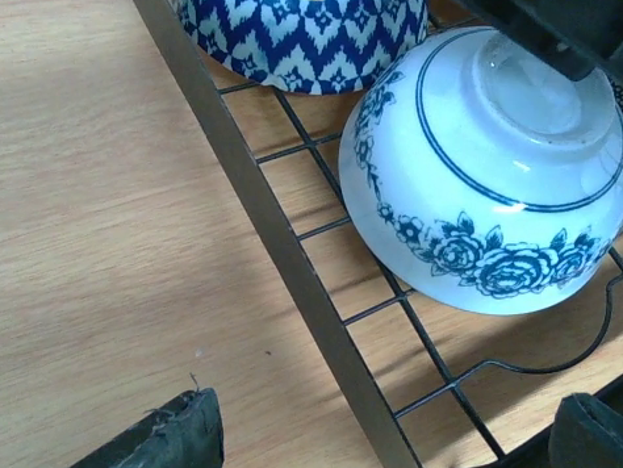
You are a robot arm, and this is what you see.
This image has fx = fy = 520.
the bowls @ (492, 178) forward separation from the fingertips along the approach axis: 7.8 cm.
pre-approach gripper alignment for the bowls @ (492, 178): 3.1 cm right, 2.1 cm up.
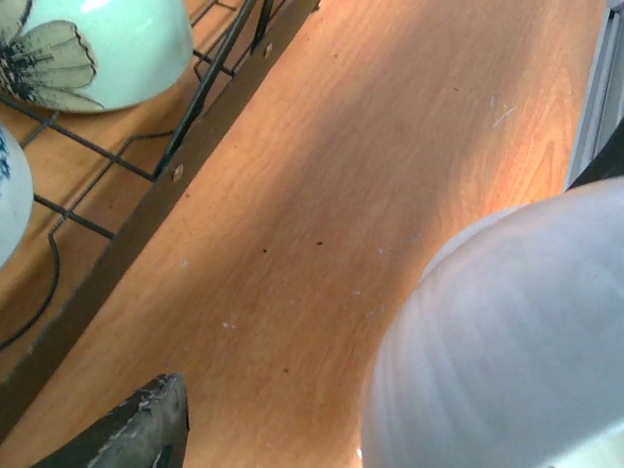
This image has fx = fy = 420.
the pale green flowered bowl @ (94, 53) forward separation from the fingertips along the approach axis: 13.0 cm.
pre-approach gripper alignment for the pale green flowered bowl @ (94, 53): 9.1 cm left, 7.1 cm up.
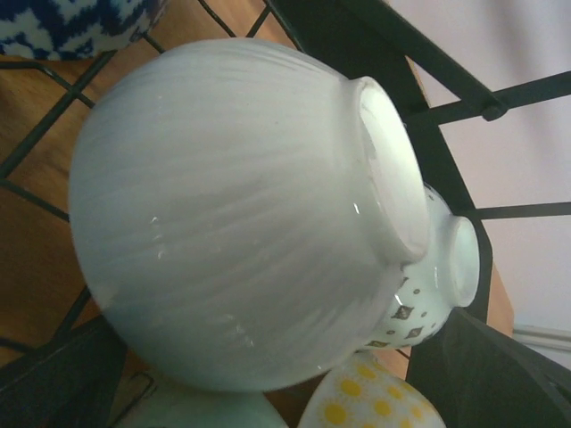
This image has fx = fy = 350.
pre-approach gripper alignment for the pale ribbed bowl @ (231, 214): 1.1 cm left, 4.1 cm up.
